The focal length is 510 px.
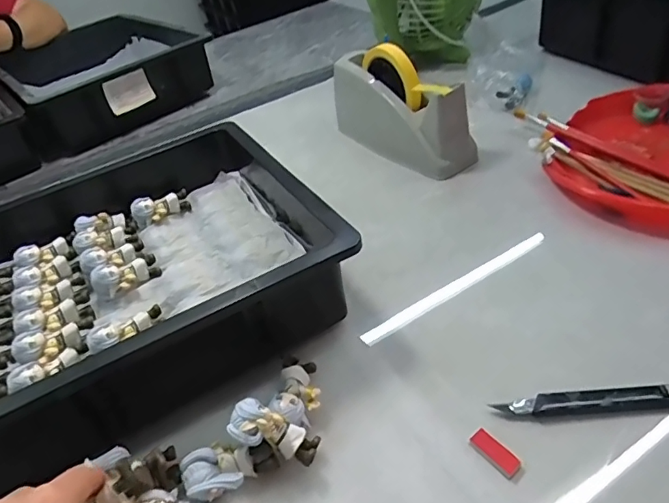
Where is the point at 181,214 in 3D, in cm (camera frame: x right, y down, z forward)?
(-17.6, -4.2, 58.4)

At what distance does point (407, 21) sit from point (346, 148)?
0.944 ft

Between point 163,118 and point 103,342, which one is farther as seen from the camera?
point 163,118

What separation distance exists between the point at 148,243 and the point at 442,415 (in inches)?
13.80

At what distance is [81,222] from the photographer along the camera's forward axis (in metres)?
0.555

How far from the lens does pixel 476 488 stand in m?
0.326

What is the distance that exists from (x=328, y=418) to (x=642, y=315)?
279mm

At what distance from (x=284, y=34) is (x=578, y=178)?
2.628ft

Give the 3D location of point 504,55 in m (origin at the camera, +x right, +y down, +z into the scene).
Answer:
(0.260, -0.301, 0.782)

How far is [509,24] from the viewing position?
3.579ft

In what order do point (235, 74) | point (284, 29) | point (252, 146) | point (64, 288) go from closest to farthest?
point (64, 288), point (252, 146), point (235, 74), point (284, 29)

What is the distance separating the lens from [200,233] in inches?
21.53

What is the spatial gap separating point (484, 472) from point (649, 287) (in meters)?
0.232

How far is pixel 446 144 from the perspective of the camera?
23.29 inches

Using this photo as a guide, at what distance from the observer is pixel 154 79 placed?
2.746 ft

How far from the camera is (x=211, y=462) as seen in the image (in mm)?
348

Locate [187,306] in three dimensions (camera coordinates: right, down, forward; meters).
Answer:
(-0.133, 0.050, 0.461)

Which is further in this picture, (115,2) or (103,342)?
(115,2)

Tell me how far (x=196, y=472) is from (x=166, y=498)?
24 millimetres

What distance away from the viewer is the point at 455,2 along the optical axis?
755mm

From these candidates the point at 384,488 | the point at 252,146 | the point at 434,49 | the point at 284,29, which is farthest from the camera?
the point at 284,29

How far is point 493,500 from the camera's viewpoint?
318 millimetres
